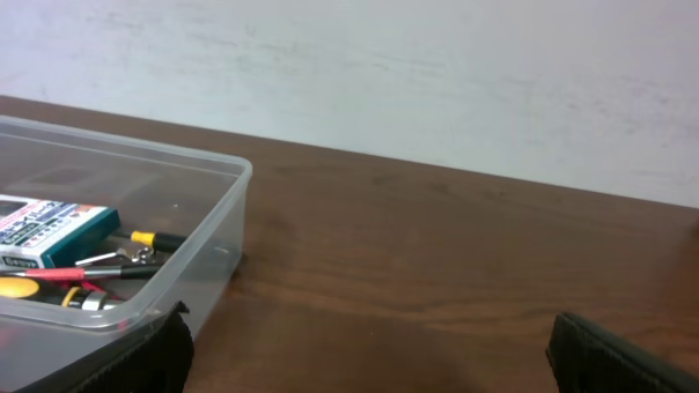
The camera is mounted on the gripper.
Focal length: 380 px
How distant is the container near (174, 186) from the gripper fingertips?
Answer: 12 in
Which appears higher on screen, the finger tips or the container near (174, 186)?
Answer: the container near (174, 186)
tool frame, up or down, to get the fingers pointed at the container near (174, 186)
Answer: down
